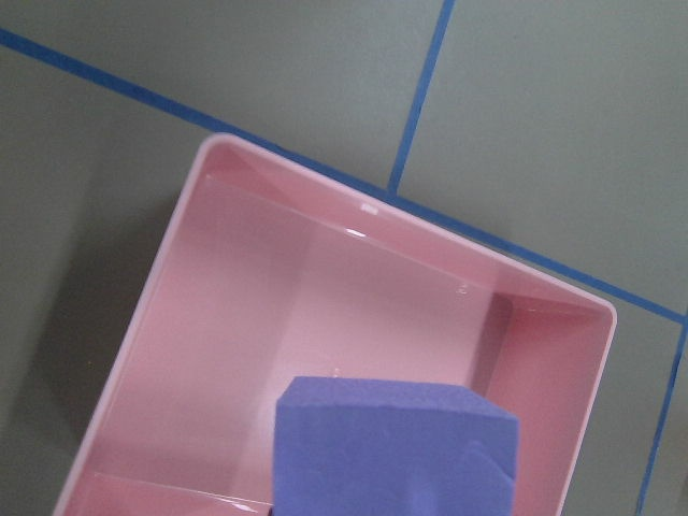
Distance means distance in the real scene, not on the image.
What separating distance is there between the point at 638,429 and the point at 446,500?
53.7 cm

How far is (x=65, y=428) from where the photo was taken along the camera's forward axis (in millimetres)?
339

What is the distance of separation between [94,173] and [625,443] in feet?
1.881

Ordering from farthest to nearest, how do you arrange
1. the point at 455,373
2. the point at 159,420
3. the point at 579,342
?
the point at 455,373
the point at 579,342
the point at 159,420

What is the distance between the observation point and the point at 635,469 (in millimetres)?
544

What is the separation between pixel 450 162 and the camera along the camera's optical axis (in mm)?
442

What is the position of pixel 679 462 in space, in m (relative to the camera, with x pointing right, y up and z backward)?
(0.386, -0.233, -0.569)

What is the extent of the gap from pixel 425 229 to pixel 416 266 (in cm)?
11.1

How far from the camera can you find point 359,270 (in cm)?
41.2

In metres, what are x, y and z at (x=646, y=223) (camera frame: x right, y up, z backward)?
(0.324, 0.040, -0.534)

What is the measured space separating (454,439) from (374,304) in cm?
30.3

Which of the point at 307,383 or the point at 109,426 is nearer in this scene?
the point at 307,383

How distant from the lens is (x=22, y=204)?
12.80 inches

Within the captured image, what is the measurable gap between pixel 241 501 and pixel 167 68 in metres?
0.327

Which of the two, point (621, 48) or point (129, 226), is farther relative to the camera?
point (621, 48)

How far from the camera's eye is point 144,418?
1.170ft

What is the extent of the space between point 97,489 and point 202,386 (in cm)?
9.3

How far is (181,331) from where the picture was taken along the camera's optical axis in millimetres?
363

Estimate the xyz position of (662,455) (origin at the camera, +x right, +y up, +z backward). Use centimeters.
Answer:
(35.9, -22.0, -55.8)

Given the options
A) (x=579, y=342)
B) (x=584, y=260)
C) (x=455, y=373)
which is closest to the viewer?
(x=579, y=342)

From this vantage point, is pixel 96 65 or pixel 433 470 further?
pixel 96 65

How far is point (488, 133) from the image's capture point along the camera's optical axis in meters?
0.455

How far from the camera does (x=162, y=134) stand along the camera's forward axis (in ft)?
1.162
